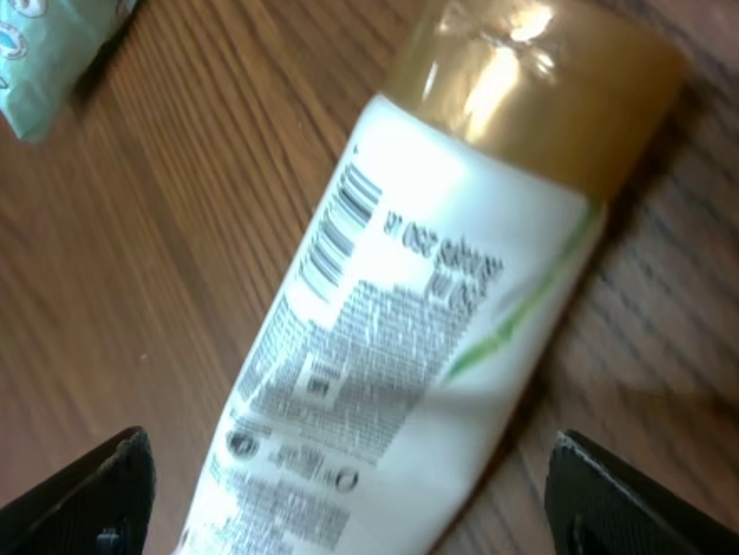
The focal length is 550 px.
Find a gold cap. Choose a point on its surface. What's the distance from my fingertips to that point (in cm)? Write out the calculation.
Where the fingertips would meet: pixel (345, 459), depth ≈ 9.5 cm
Gold cap: pixel (528, 71), depth ≈ 8.9 cm
Forward = object depth − fingertip depth = 8.9 − 9.5 = -0.6 cm
Right of the fingertips ≈ 3.0 cm
Down from the fingertips ≈ -6.6 cm
Straight-line distance = √(forward² + right² + down²) = √((-0.6)² + 3.0² + (-6.6)²) = 7.3 cm
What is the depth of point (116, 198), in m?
0.22
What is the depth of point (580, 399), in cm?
12.2
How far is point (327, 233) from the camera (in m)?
0.11
